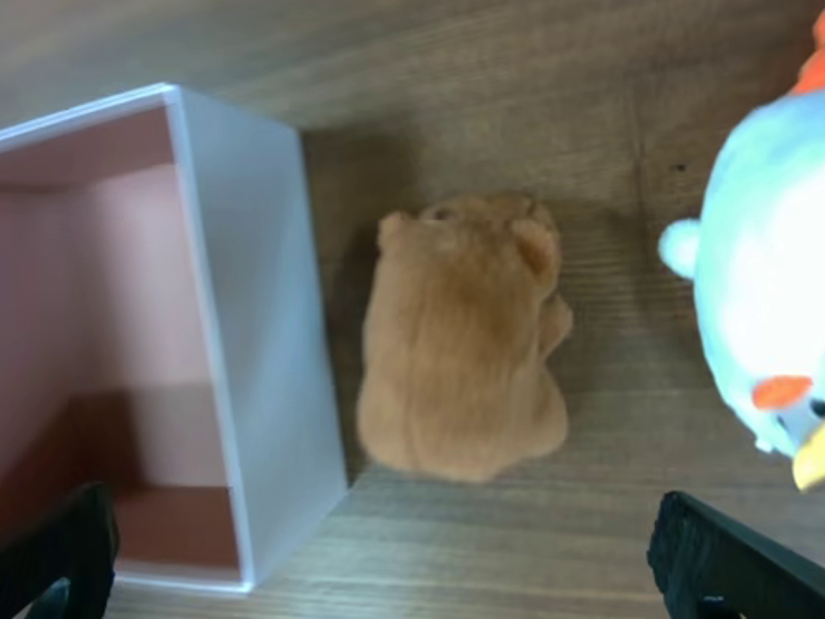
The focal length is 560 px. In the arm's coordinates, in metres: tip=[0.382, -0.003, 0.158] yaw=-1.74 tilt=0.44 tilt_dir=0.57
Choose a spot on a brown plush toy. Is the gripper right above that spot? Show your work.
Brown plush toy: pixel (461, 410)
Where the gripper would land: (482, 382)
Error right in the picture ≈ -0.007 m
Error up in the picture ≈ -0.010 m
Picture right, in the arm's axes = (cos(yaw), sin(yaw)) = (cos(-1.74), sin(-1.74)) = (-0.168, -0.986)
Picture up, in the arm's axes = (-sin(yaw), cos(yaw)) = (0.986, -0.168)
Move = error right * picture right + error up * picture up = -0.007 * (-0.168, -0.986) + (-0.010) * (0.986, -0.168) = (-0.009, 0.009) m
New position = tip + move = (0.382, -0.003) + (-0.009, 0.009) = (0.373, 0.006) m
Distance to move = sqrt((-0.009)^2 + 0.009^2) = 0.013 m
Lined up (within 0.02 m)? 0.013 < 0.02, so yes
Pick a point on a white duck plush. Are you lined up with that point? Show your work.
White duck plush: pixel (808, 255)
Where the gripper would land: (482, 382)
Error right in the picture ≈ 0.085 m
Error up in the picture ≈ 0.044 m
Picture right, in the arm's axes = (cos(yaw), sin(yaw)) = (cos(-1.74), sin(-1.74)) = (-0.168, -0.986)
Picture up, in the arm's axes = (-sin(yaw), cos(yaw)) = (0.986, -0.168)
Move = error right * picture right + error up * picture up = 0.085 * (-0.168, -0.986) + 0.044 * (0.986, -0.168) = (0.029, -0.091) m
New position = tip + move = (0.382, -0.003) + (0.029, -0.091) = (0.411, -0.094) m
Distance to move = sqrt(0.029^2 + (-0.091)^2) = 0.096 m
Lined up (within 0.02 m)? 0.096 >= 0.02, so no
